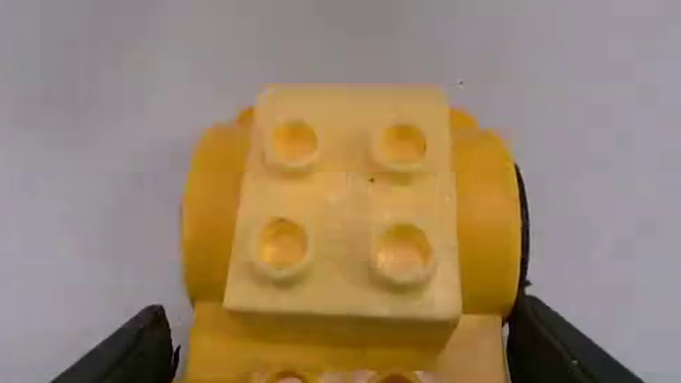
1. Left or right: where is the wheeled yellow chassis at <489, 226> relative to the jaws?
right
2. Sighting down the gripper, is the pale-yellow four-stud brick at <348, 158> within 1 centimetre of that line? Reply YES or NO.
NO
